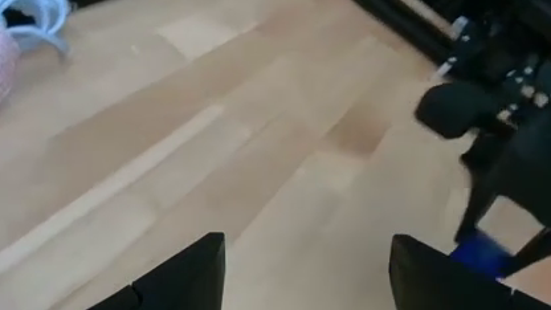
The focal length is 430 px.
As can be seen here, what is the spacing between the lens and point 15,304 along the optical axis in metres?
0.220

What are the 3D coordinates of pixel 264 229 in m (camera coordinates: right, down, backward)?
(-0.009, 0.057, -0.323)

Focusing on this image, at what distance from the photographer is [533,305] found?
6.8cm

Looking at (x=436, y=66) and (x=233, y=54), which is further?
(x=436, y=66)

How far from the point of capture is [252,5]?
1.723 feet

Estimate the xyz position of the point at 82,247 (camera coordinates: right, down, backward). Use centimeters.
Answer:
(-11.8, 5.6, -25.5)

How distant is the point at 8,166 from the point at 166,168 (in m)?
0.102

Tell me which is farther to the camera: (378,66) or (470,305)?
(378,66)

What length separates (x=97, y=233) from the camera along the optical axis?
0.867 feet

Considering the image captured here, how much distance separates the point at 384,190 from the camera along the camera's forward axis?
0.416 meters

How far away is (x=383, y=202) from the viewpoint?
40.3 centimetres

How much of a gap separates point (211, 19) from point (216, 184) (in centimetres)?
22.0

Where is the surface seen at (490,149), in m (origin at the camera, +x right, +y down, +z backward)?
(0.141, -0.004, -0.284)

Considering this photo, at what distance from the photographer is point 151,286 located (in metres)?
0.072

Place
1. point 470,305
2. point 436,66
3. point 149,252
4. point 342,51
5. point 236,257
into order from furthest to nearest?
point 436,66 > point 342,51 > point 236,257 > point 149,252 > point 470,305

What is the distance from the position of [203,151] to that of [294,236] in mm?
99

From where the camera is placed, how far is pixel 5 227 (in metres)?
0.243

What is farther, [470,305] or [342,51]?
[342,51]

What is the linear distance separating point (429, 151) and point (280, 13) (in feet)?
0.810

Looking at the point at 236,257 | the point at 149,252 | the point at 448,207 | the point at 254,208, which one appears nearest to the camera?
the point at 149,252

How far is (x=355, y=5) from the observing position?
0.659 metres

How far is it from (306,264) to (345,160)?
0.131m

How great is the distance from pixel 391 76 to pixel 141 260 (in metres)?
0.418
